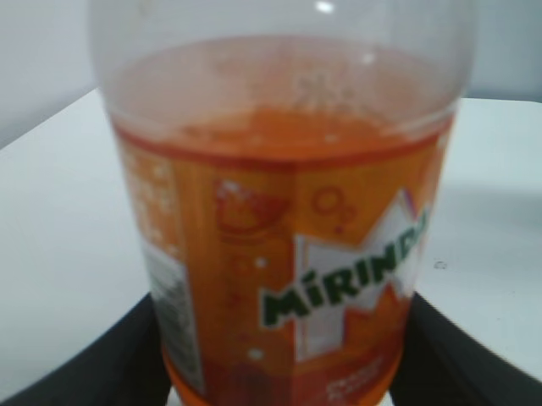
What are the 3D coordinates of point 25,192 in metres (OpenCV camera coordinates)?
(-0.194, 0.003, 0.333)

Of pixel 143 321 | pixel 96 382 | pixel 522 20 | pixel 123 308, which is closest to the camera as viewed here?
pixel 96 382

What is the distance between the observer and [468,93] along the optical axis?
52.4cm

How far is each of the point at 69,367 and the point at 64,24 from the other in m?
0.528

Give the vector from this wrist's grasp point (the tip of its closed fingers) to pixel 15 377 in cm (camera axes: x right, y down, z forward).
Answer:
(-12.7, 5.6, 8.4)

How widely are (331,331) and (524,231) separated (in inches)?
11.32

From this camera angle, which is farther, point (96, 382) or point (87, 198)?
point (87, 198)

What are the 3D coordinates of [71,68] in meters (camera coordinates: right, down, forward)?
(-0.251, -0.151, 0.528)

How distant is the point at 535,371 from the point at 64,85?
1.797ft

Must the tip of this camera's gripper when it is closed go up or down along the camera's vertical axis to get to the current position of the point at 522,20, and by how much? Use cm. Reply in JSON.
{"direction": "up", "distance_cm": 22.1}

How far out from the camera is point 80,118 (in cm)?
44.7

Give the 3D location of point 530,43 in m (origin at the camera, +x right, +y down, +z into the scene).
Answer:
(0.293, -0.165, 0.475)

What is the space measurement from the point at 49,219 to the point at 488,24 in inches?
19.08

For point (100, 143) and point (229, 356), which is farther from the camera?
point (100, 143)

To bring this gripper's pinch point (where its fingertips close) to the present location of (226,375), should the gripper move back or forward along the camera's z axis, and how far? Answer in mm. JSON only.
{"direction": "back", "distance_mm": 41}

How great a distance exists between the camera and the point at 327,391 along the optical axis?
0.079 metres

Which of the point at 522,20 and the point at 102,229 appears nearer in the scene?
the point at 102,229

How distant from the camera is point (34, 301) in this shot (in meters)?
0.243

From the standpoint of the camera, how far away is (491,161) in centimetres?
38.8

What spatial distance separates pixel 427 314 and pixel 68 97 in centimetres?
54.4

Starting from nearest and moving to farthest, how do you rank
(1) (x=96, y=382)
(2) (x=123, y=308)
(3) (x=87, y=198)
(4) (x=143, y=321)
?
(1) (x=96, y=382)
(4) (x=143, y=321)
(2) (x=123, y=308)
(3) (x=87, y=198)

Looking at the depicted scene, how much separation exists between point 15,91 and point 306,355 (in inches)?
20.05

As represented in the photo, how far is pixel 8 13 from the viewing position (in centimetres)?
44.5

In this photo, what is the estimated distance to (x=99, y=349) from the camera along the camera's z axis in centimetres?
8.5

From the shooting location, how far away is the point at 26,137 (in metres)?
0.409

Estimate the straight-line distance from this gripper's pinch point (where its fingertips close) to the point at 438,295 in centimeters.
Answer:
16.7

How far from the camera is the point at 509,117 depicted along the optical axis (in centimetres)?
47.0
